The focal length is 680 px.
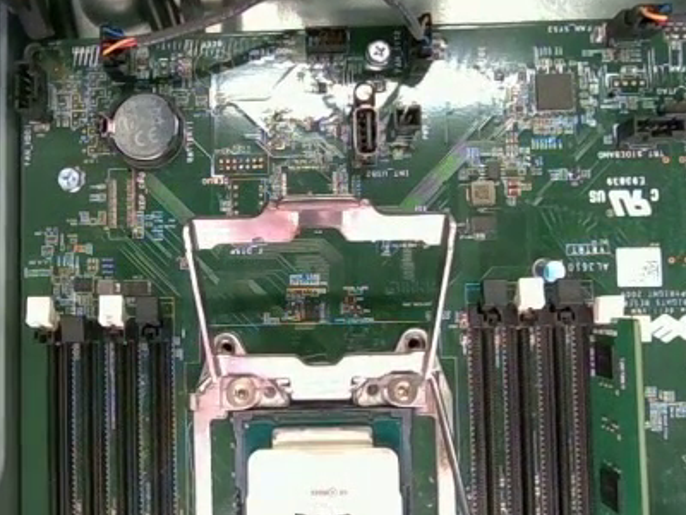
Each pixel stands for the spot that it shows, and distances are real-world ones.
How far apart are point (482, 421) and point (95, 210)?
0.13 metres

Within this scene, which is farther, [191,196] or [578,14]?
[578,14]

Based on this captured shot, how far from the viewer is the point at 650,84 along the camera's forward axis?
210 millimetres

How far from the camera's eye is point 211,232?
152 millimetres

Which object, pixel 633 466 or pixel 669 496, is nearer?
pixel 633 466

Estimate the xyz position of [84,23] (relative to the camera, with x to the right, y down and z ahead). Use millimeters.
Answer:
(-87, -79, 221)

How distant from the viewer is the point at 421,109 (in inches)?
7.93

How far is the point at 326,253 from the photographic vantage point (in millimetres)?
203

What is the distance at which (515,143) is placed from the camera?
207 mm

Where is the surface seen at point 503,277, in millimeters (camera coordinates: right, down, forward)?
(47, 6, 204)

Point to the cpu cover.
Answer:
(319,234)

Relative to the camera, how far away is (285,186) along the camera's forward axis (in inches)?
8.01

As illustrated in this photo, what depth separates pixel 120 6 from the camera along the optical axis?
0.22 metres

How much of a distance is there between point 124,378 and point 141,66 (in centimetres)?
9.5

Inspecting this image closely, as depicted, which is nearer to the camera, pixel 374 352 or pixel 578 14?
pixel 374 352

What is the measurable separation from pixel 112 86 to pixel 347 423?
124 mm

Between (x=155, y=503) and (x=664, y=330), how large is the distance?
0.16 m

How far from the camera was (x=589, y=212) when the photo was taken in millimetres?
207
